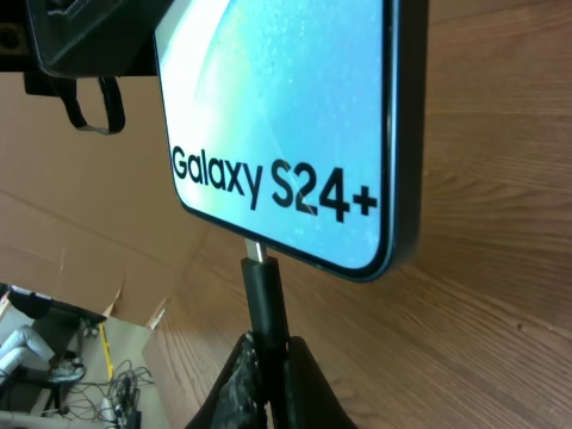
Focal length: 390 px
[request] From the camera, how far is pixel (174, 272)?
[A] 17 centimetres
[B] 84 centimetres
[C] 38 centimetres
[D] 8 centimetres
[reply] B
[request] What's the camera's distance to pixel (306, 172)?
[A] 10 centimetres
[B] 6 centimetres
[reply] B
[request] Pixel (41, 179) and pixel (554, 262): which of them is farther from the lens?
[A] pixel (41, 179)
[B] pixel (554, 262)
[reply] A
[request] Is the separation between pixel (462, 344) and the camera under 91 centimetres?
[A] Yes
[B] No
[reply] A
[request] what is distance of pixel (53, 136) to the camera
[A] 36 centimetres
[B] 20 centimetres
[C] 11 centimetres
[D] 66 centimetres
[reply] D
